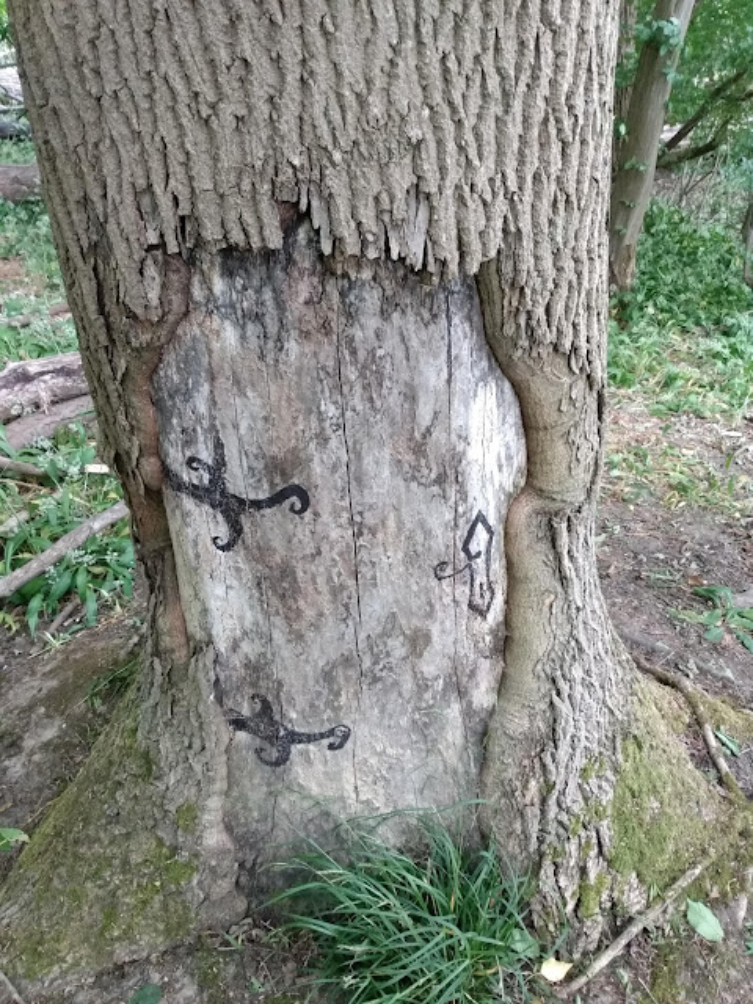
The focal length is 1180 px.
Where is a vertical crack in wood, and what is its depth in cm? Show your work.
Pixel: (353, 537)
Endpoints: (339, 287), (353, 786)
Apparent size = √((353 − 339)² + (786 − 287)²) = 499 px
Physical size ≈ 68.0 cm
Distance from the camera = focal length × physical size ÷ apparent size = 1180 × 68.0 ÷ 499 = 160.8 cm
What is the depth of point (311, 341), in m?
1.433
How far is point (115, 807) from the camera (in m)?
1.821
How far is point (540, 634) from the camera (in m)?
1.714
